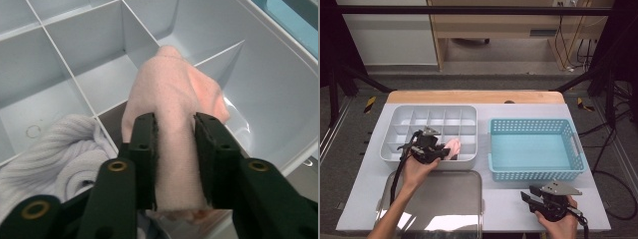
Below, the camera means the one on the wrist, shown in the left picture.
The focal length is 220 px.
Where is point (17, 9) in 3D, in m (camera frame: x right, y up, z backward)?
(-0.130, 0.101, -0.197)

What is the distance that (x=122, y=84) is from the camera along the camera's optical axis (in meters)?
0.20

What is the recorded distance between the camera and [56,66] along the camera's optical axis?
0.586 ft

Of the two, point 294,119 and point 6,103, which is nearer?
point 294,119

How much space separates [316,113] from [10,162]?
16.8cm

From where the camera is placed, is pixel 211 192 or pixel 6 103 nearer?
pixel 211 192

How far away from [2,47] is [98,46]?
0.07 metres

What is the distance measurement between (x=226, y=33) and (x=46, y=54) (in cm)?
14.0

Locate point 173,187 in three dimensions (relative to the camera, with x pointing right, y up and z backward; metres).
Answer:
(0.005, -0.024, -0.077)

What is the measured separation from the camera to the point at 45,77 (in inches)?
7.17

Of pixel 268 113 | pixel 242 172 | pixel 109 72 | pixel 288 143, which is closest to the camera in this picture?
pixel 242 172

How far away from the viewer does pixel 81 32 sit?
0.553ft

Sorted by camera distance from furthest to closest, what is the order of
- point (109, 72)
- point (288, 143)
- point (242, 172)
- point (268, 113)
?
point (109, 72)
point (268, 113)
point (288, 143)
point (242, 172)

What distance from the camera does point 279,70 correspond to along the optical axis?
5.98 inches

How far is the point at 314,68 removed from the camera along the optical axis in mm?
132

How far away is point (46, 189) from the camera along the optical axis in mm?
102

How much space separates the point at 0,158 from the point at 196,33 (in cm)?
18.1

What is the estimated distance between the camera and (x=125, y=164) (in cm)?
6.4

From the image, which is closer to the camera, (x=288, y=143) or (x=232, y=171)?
(x=232, y=171)

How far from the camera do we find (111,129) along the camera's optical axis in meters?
0.14

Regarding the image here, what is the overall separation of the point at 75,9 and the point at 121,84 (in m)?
0.10

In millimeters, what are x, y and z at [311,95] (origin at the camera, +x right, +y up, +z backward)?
(93, 14, -136)

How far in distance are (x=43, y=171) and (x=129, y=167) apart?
0.06 meters
